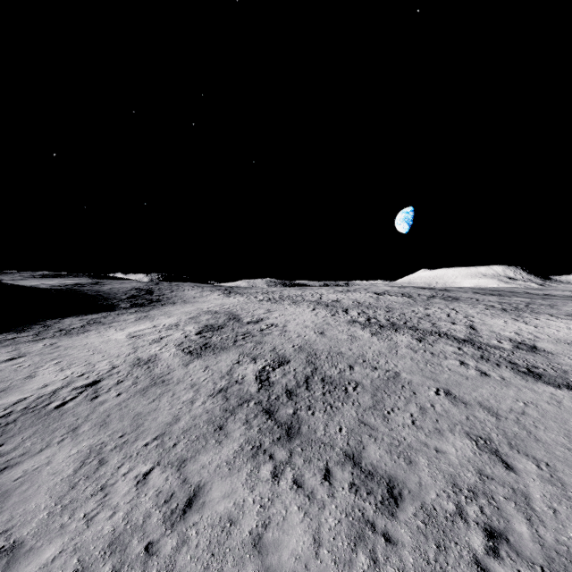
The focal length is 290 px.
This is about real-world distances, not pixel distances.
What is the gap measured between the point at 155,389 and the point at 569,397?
20.1 m

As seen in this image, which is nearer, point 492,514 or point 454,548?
point 454,548

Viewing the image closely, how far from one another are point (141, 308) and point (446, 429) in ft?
153

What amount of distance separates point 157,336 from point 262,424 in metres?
17.9

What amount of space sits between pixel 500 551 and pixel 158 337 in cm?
2520

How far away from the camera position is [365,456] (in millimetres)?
9867

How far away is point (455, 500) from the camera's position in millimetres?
8047

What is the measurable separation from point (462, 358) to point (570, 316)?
22226mm

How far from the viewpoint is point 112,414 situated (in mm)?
12625

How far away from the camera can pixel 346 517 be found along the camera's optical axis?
765cm

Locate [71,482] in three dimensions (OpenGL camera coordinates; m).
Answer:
(-6.65, -6.10, -8.89)

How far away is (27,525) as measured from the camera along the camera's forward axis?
24.7 ft

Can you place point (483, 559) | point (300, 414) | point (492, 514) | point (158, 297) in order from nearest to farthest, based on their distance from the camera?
1. point (483, 559)
2. point (492, 514)
3. point (300, 414)
4. point (158, 297)

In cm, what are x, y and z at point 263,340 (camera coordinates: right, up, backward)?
(-187, -451, -2348)

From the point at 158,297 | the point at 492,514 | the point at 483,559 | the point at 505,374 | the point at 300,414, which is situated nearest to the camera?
the point at 483,559

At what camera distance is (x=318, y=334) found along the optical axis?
2516 centimetres

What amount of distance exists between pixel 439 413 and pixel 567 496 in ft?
14.7

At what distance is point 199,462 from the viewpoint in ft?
31.8

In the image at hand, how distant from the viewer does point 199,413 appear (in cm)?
1265

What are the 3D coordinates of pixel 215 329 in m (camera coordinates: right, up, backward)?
(-6.95, -4.29, -28.31)

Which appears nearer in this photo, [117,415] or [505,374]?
[117,415]

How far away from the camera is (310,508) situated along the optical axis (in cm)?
791

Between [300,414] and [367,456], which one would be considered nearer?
[367,456]
